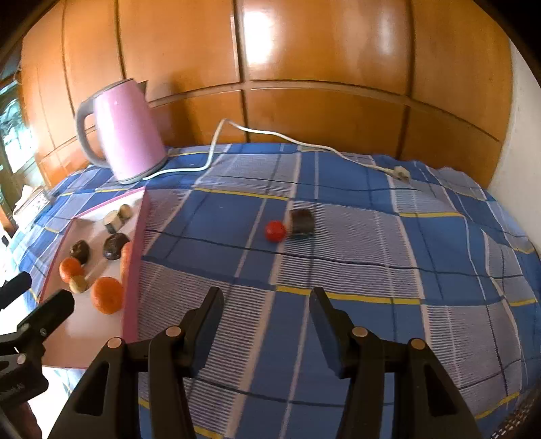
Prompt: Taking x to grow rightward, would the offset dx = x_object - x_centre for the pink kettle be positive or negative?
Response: negative

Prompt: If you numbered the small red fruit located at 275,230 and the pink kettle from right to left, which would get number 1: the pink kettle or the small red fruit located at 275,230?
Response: the small red fruit

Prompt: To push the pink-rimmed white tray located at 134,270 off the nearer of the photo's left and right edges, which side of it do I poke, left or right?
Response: right

